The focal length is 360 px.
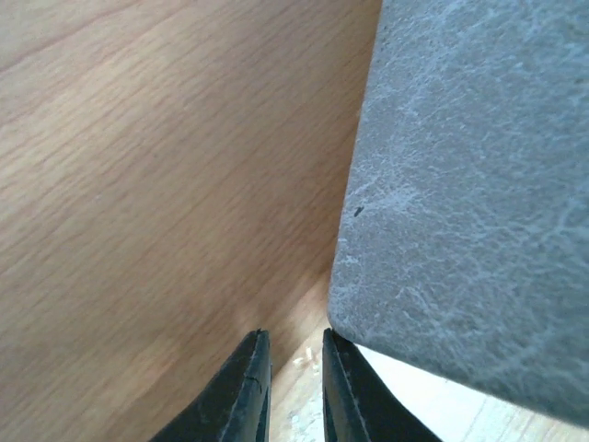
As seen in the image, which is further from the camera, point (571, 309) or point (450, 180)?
point (450, 180)

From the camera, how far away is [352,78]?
4.86 inches

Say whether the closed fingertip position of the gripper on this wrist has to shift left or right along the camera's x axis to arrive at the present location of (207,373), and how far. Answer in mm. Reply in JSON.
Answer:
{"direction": "left", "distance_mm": 24}

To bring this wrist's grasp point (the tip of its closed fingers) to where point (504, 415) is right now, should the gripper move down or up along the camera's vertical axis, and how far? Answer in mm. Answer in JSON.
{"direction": "down", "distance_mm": 33}

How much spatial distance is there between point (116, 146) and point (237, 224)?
0.040m

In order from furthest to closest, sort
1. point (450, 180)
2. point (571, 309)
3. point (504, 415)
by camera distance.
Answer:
point (504, 415), point (450, 180), point (571, 309)

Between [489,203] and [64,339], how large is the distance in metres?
0.102

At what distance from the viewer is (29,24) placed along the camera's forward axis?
3.80 inches

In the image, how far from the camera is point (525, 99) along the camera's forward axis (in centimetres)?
6.6

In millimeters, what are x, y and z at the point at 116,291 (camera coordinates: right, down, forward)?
(-46, 18, 95)

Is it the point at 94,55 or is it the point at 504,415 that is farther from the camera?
the point at 504,415

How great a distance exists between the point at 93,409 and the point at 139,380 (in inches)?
0.48

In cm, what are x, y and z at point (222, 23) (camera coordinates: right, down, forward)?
(-2.2, -6.3, 11.2)

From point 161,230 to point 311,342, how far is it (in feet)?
0.179

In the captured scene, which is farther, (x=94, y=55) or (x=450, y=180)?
(x=94, y=55)

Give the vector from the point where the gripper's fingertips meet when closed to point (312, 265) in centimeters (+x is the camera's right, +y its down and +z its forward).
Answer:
(0.5, -2.1, 1.6)

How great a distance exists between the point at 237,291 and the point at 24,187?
0.203 ft

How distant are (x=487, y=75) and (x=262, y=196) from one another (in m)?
0.065

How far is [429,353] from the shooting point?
0.069 m

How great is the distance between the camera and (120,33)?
103 mm

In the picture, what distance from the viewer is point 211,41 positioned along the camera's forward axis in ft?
0.363

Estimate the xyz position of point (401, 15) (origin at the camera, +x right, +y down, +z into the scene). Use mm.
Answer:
(33, -62, 107)

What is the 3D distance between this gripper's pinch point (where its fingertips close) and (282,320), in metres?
0.013

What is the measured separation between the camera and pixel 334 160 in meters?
0.118

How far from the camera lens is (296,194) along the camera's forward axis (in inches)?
4.42

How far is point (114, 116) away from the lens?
0.100 m

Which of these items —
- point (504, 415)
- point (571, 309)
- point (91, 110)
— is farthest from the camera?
point (504, 415)
